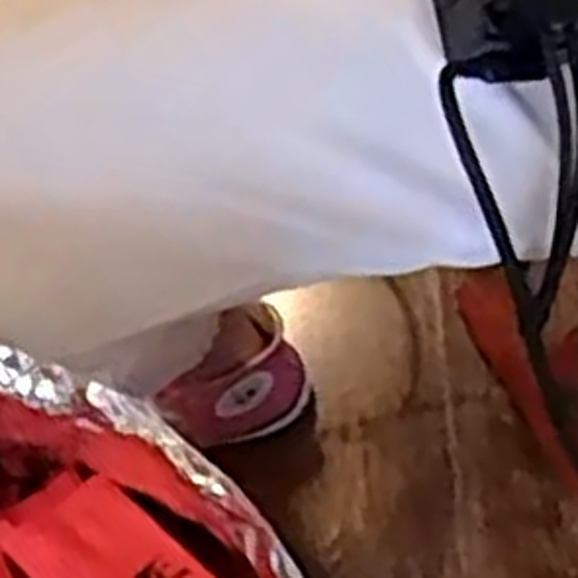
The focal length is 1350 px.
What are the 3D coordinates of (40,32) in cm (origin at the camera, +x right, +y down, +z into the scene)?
(-8.7, -9.0, 48.7)

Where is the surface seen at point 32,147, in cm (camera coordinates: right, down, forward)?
(-8.4, -4.6, 45.6)

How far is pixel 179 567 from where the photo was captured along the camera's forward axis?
1.784 ft

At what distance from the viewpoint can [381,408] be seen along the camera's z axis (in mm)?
884

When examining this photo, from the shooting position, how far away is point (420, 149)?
499mm

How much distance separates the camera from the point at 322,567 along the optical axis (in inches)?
33.53

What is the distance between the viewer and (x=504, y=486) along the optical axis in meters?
0.864

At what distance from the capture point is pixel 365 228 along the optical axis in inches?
20.35

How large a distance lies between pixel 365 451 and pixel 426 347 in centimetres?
8.1

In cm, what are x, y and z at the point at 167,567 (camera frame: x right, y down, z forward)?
(-4.9, 11.3, 54.5)

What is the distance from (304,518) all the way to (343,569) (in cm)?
4.2

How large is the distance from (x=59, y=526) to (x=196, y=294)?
0.393ft

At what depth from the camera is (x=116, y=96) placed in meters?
0.468

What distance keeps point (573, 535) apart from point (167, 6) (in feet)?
1.623

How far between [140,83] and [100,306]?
85 mm

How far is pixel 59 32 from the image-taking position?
488 millimetres

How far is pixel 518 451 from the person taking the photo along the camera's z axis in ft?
2.856
